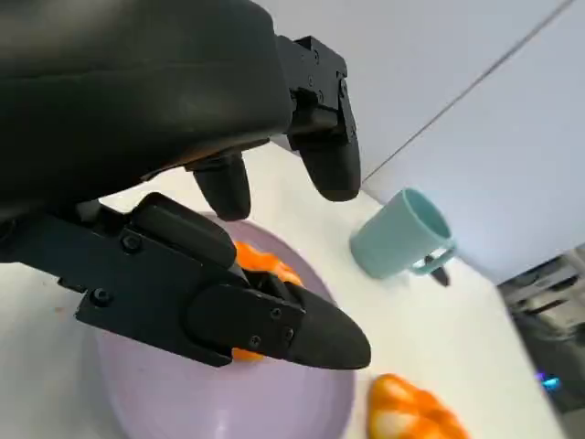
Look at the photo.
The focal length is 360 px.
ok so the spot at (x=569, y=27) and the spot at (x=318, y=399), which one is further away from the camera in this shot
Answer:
The spot at (x=569, y=27) is further.
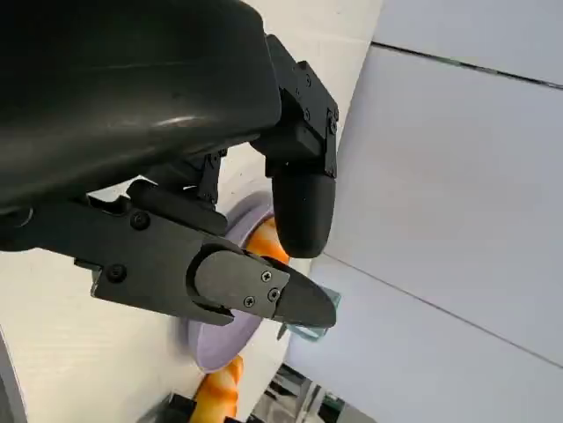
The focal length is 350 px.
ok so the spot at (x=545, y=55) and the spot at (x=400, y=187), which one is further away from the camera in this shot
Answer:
The spot at (x=400, y=187) is further.
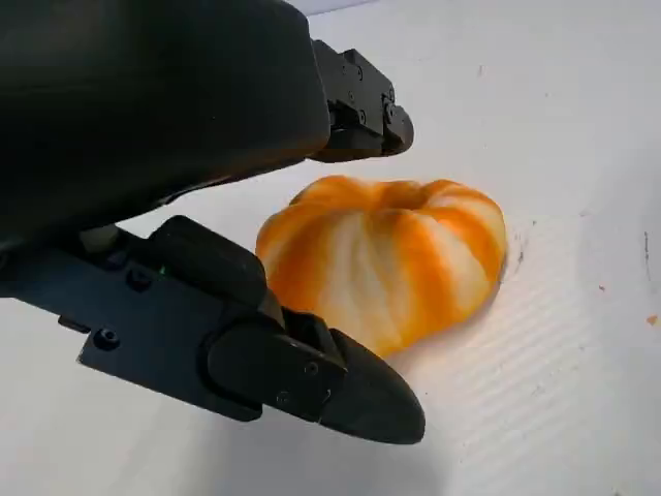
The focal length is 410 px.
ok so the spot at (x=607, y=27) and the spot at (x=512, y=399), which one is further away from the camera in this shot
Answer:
The spot at (x=607, y=27) is further.
